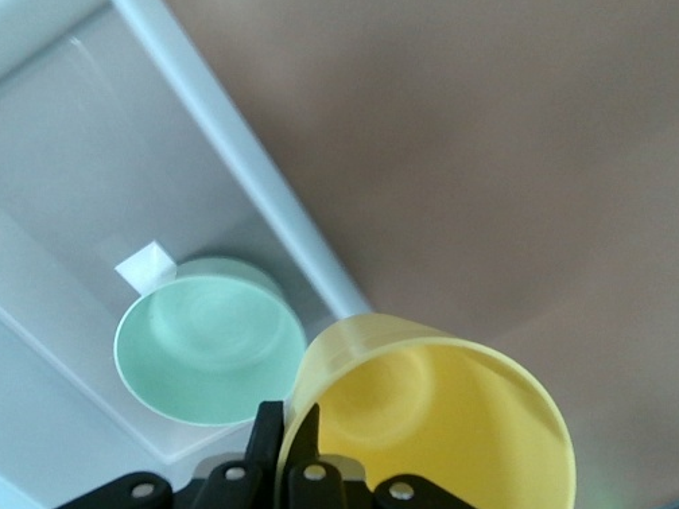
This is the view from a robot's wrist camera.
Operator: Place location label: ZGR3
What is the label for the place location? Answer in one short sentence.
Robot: The place location label is ZGR3.
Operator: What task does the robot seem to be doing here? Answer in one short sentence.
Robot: It seems to be moving cups into or out of a bin.
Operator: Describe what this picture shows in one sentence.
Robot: A black gripper holds a yellow cup by its rim beside a pale bin with a light green cup in it, over a brownish surface.
Operator: Which lies at a shorter distance from the camera: the cup at (451,431) or the bowl at (209,337)?
Robot: the cup
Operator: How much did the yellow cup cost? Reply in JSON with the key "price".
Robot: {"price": "can't tell from the photo"}
Operator: Estimate how far from the lens the small white tag at (147,268) is.
Robot: 348 millimeters
